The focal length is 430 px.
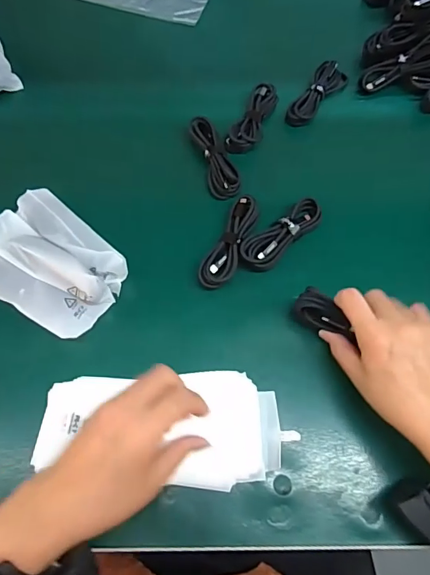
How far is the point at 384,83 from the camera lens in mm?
559

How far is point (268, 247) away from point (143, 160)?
0.832 ft

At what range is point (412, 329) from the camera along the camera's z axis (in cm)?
36.3

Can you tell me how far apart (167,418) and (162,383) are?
2.5cm

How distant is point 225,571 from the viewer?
38.4 centimetres

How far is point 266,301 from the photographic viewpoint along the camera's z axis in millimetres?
488

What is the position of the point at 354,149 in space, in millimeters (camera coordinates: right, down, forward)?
(179, -180, 555)

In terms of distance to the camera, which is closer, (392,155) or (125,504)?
(125,504)

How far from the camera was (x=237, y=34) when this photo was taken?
617 millimetres

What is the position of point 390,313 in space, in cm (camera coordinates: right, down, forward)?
(15.0, 2.1, 37.7)

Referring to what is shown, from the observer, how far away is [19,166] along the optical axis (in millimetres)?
543

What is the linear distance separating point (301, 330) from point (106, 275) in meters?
0.22

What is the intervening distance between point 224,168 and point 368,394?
0.909 feet

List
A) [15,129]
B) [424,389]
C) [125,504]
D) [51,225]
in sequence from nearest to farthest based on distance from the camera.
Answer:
[125,504] < [424,389] < [51,225] < [15,129]

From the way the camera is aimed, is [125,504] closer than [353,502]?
Yes

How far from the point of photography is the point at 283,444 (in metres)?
0.39

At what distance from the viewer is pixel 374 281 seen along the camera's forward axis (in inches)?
21.05

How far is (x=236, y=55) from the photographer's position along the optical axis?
2.005 ft

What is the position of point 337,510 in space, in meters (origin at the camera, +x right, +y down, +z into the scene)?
(0.102, 0.187, 0.377)

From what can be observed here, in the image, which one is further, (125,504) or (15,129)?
(15,129)

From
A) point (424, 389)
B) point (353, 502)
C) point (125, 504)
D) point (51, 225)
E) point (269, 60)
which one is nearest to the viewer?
point (125, 504)

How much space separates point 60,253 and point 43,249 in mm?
20

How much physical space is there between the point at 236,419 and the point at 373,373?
0.13 m
